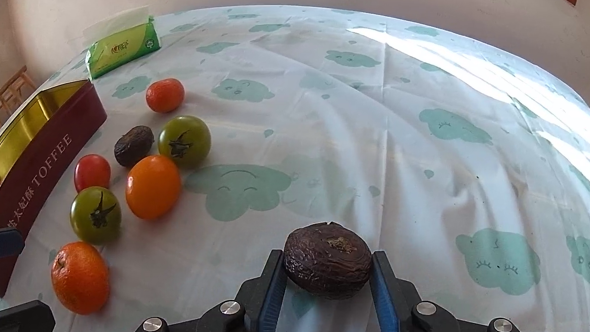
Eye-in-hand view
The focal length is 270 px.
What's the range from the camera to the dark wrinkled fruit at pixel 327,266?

Looks like 10 cm.

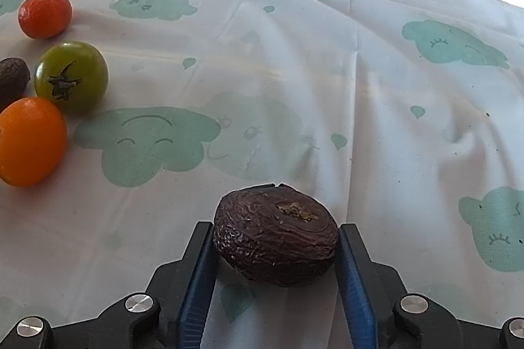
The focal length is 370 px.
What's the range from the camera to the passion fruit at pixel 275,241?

Looks like 10 cm.

